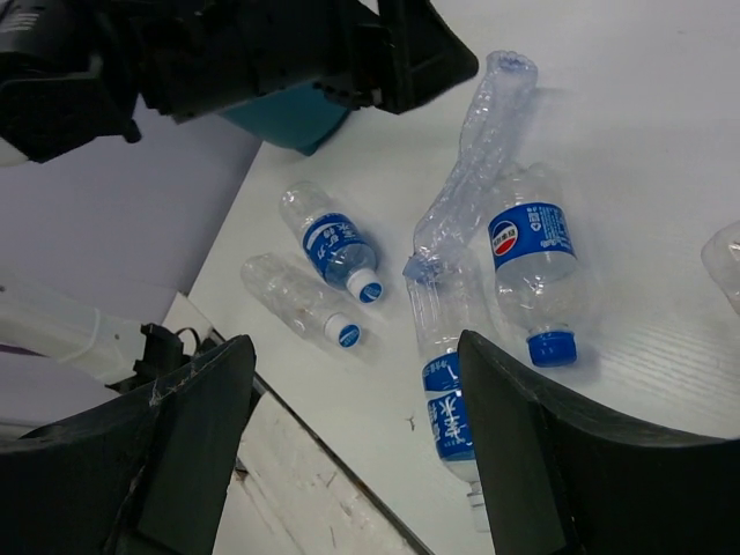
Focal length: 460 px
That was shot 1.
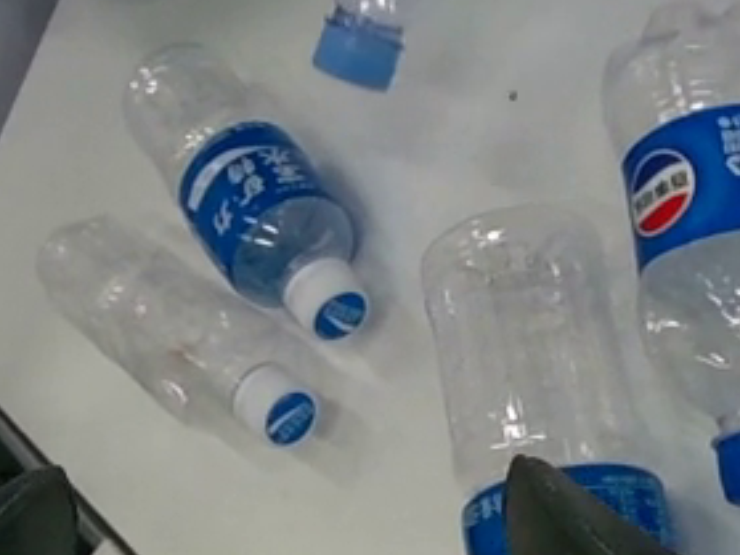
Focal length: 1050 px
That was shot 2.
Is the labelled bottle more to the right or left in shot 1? right
